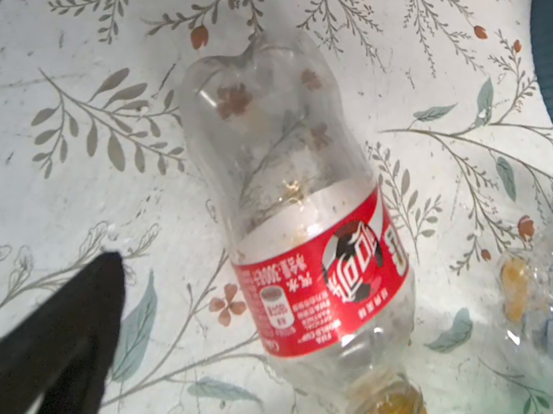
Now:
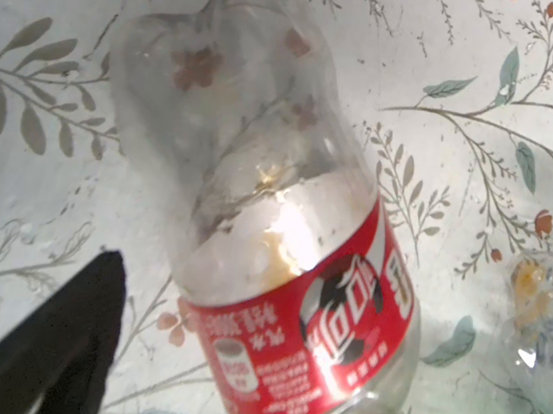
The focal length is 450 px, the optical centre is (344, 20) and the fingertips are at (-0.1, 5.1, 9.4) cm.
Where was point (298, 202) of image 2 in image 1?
[316, 206]
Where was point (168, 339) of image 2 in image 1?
[217, 319]
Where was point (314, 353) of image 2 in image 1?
[334, 292]
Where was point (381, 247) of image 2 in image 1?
[380, 220]
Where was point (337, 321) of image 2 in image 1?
[349, 269]
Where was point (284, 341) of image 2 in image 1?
[311, 283]
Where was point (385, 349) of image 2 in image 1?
[386, 293]
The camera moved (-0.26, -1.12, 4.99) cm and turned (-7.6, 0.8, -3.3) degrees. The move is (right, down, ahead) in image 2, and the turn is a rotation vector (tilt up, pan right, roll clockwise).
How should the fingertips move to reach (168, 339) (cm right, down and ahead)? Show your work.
Same point in image 1: (217, 319)
Lens distortion: small
Without the rotation = (217, 319) rotated by (7.6, -0.8, 3.3) degrees = (205, 233)
Parallax in y = 233 - 339 = -106 px
Pixels from centre = 233 - 20 = 213 px
Depth = (focal length · move down - pixels from centre · move ahead) / parallax = (450 · (-1.12) - 213 · 4.99) / (-106) = (-504 - 1062.87) / (-106) = -1566.87 / (-106) = 14.8 cm
Right of the camera ≈ -5.8 cm
Down from the camera ≈ 9.8 cm
From the fingertips = (right, down, depth) - fingertips = (-5.8, 9.8, 14.8) - (-0.1, 5.1, 9.4) = (-5.7, 4.7, 5.4) cm
Between the fingers? no
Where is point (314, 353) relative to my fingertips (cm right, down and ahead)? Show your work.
Same point in image 1: (334, 292)
Lens distortion: small
Without the rotation = (334, 292) rotated by (7.6, -0.8, 3.3) degrees = (316, 215)
Parallax in y = 215 - 353 = -138 px
Pixels from centre = 215 - 20 = 195 px
Depth = (focal length · move down - pixels from centre · move ahead) / parallax = (450 · (-1.12) - 195 · 4.99) / (-138) = (-504 - 973.05) / (-138) = -1477.05 / (-138) = 10.7 cm
Right of the camera ≈ -0.7 cm
Down from the camera ≈ 7.4 cm
From the fingertips = (right, down, depth) - fingertips = (-0.7, 7.4, 10.7) - (-0.1, 5.1, 9.4) = (-0.6, 2.3, 1.3) cm
Between the fingers? no
